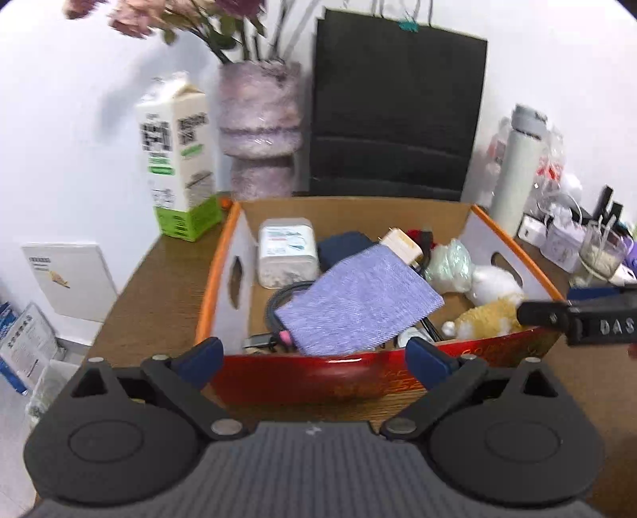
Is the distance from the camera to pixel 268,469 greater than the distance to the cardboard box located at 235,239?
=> No
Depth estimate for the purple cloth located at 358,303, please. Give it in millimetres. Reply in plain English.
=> The camera sees the purple cloth located at 358,303 at a depth of 257 millimetres.
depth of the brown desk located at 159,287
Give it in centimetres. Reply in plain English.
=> The brown desk located at 159,287 lies at roughly 31.7 centimetres from the camera.
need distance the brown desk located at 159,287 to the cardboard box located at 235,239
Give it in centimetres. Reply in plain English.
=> The real-world distance between the brown desk located at 159,287 and the cardboard box located at 235,239 is approximately 11.6 centimetres.
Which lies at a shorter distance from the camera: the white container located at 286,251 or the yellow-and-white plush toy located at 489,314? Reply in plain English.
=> Of the white container located at 286,251 and the yellow-and-white plush toy located at 489,314, the camera is closer to the yellow-and-white plush toy.
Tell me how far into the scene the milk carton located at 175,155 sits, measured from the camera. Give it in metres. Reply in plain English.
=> From the viewpoint of this photo, the milk carton located at 175,155 is 0.313 metres away.
